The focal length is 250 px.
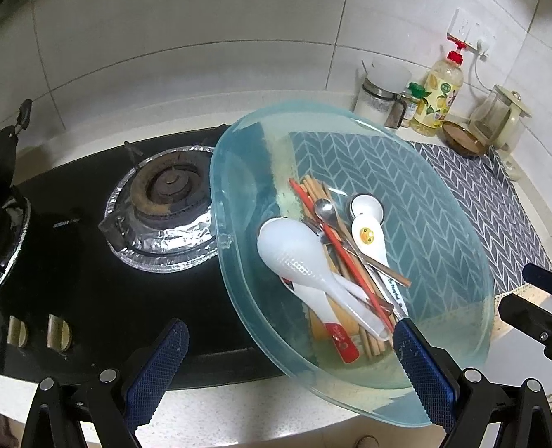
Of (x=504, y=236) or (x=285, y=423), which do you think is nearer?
(x=285, y=423)

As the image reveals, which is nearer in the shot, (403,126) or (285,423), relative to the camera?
(285,423)

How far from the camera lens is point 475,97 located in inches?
20.28

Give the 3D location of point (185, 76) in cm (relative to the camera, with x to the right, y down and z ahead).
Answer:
(-17.7, -29.0, 41.3)

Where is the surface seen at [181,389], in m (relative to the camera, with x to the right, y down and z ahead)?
(-0.097, 0.161, 0.202)

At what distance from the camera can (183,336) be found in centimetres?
9.9

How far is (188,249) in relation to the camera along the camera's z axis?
285 millimetres

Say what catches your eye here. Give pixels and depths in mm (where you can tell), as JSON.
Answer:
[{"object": "clear blue plastic basin", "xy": [436, 218]}, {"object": "white rice paddle", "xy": [291, 251], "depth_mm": 252}, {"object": "metal spoon", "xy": [324, 209], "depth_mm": 283}, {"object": "black gas stove", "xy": [85, 259], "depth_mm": 272}, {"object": "red chopstick", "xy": [345, 259], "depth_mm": 263}]

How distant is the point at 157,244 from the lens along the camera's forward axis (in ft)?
0.941

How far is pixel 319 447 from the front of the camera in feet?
2.278

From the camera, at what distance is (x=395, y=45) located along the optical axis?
0.409 m

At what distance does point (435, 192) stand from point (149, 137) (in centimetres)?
48.6

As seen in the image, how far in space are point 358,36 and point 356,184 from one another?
33.0cm

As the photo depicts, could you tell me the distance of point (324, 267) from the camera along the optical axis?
252 mm

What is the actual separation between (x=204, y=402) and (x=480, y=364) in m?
0.250

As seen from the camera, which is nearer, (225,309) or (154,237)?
(225,309)

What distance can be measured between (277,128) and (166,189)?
0.520ft

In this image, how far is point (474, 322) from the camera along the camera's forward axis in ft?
0.533
